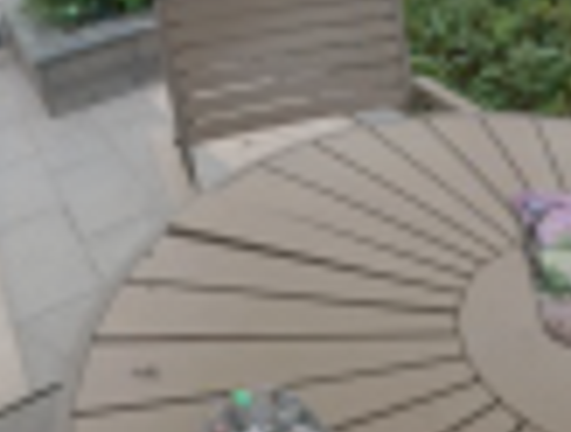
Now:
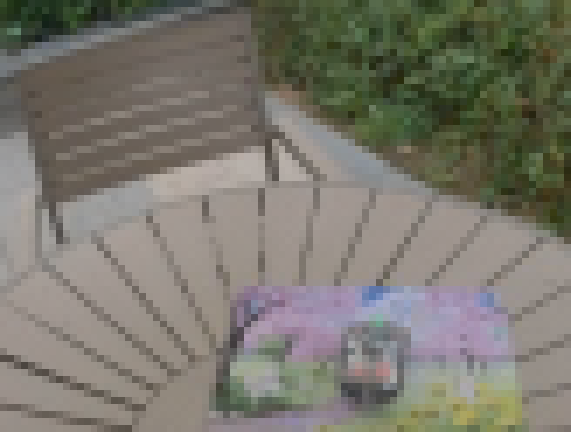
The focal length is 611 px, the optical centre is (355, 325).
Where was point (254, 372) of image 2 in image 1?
[566, 262]
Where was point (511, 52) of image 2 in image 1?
out of view
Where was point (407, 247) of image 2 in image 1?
out of view
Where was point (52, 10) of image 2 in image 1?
out of view
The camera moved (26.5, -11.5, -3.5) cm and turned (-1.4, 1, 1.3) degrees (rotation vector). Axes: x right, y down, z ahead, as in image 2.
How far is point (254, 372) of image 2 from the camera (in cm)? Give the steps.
Match in image 1: (566, 262)
Lens distortion: too large to triangulate
Depth ~ 54.8 cm
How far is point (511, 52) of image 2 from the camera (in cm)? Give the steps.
Match in image 1: out of view, so can't triangulate
Depth ~ 202.0 cm
